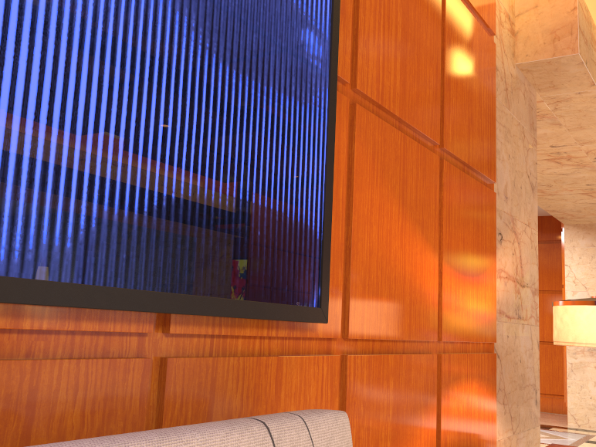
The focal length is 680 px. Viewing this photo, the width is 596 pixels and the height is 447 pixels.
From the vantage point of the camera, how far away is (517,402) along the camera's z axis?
12.6ft

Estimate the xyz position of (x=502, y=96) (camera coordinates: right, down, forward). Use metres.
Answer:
(1.14, -0.71, 3.85)

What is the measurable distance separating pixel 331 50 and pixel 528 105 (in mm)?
2768

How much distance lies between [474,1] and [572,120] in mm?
2174

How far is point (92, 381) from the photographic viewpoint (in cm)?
125

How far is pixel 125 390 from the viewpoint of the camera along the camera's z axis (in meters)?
1.32

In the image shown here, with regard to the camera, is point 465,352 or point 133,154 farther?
point 465,352

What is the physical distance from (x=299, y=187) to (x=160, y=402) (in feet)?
2.17

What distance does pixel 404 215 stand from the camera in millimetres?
2505

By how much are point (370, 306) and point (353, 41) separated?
87 cm

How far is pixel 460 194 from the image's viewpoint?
3037 mm

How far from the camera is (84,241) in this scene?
3.88 feet

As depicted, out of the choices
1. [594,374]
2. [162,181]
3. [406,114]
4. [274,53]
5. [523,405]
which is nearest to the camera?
[162,181]

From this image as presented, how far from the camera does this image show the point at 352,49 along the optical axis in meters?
2.25

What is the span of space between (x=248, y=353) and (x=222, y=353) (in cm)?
11

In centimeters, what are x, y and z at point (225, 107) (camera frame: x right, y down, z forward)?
(-16, -26, 154)

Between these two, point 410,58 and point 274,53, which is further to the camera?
point 410,58

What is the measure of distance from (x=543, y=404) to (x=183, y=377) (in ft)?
34.4

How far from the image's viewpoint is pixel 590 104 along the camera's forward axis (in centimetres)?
478

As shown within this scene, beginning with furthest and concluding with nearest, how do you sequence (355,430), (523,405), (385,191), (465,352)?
(523,405), (465,352), (385,191), (355,430)

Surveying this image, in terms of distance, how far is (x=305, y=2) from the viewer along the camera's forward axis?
1858mm

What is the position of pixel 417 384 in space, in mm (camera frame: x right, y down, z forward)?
(437, 592, 2536)

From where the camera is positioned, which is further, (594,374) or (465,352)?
(594,374)
